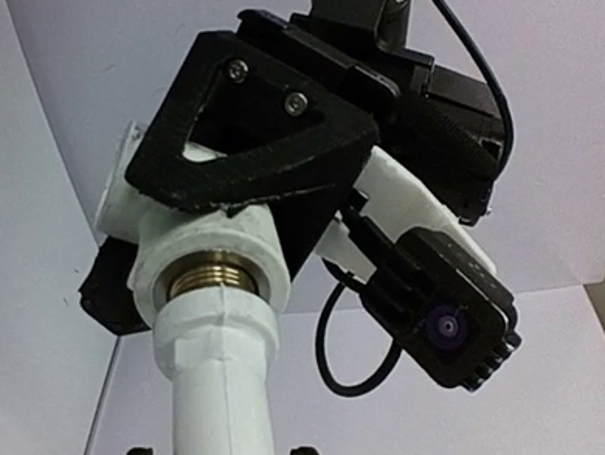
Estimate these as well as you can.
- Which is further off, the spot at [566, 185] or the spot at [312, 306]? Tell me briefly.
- The spot at [312, 306], I'd say.
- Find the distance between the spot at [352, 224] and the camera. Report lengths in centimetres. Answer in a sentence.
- The depth is 19.8 cm.
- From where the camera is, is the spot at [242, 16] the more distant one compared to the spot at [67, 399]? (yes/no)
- no
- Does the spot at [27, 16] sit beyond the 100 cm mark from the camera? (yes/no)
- no
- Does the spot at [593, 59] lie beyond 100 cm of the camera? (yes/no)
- no
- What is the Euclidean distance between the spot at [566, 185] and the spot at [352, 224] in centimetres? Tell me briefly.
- ~79.2 cm
